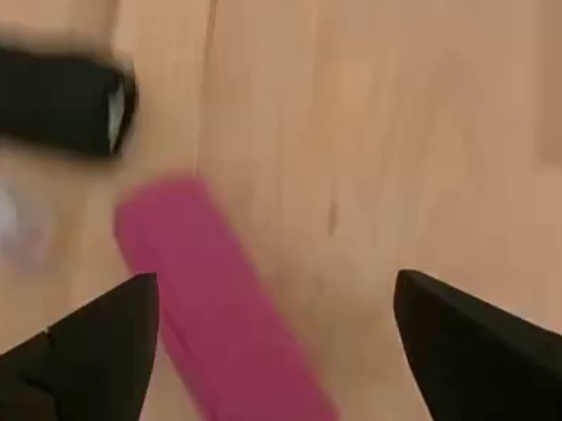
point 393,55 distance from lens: 20.5 centimetres
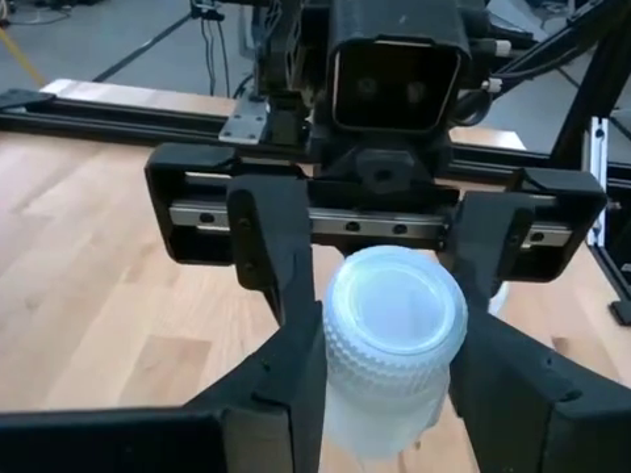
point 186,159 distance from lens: 16.4 centimetres
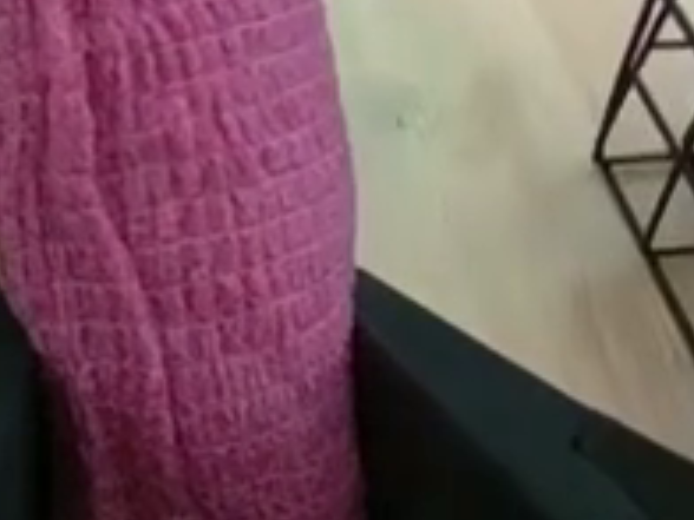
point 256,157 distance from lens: 8.1 centimetres
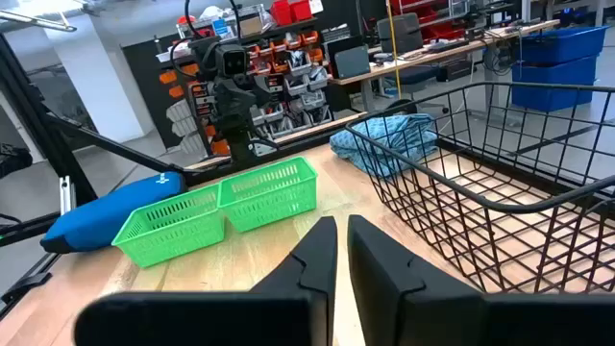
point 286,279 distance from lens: 6.2 centimetres
